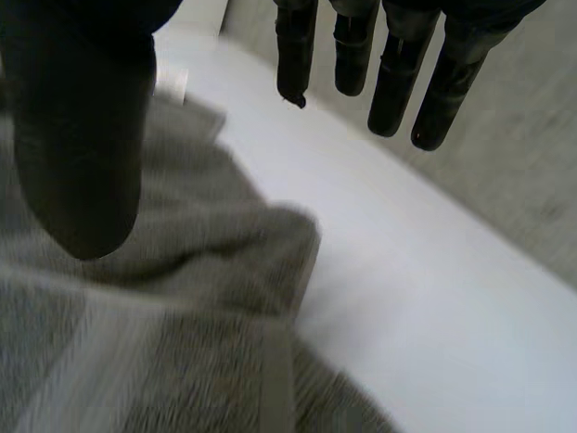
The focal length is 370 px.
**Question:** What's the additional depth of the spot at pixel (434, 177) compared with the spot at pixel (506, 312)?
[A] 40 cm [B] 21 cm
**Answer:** B

